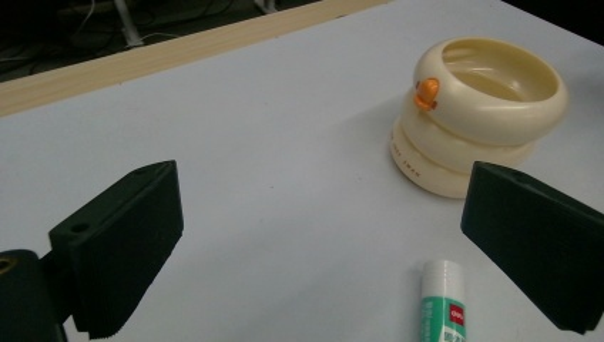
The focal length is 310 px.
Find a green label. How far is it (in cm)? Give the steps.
Location: (443, 309)
Opposite edges: (422, 319), (463, 319)
Size in the image = 463 − 422 = 41 px
True size ≈ 2.4 cm
Depth = focal length × true size / size in the image = 310 × 2.4 / 41 = 18.1 cm
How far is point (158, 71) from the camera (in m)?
0.351
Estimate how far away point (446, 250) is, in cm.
23.7
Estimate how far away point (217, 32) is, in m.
0.447
